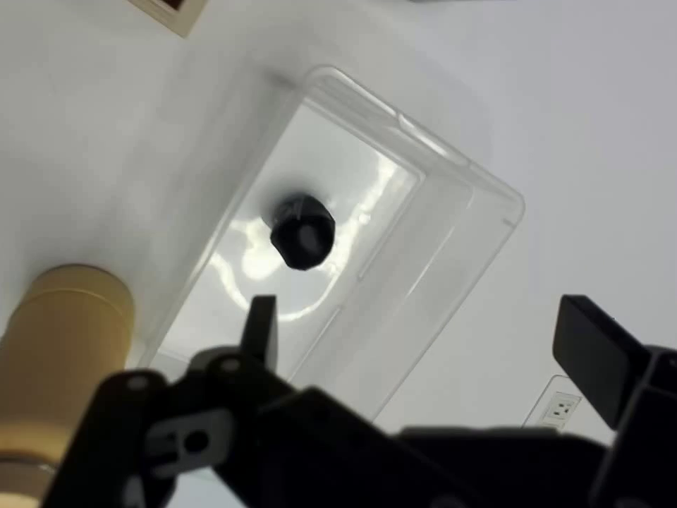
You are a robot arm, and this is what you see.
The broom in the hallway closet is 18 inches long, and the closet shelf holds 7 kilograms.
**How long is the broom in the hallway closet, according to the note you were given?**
The broom is 18 inches long.

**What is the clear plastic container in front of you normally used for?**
Storage

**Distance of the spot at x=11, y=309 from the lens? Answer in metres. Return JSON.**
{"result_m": 0.451}

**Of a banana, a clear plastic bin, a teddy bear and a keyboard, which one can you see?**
Bin

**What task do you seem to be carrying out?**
Handling an object in a bin

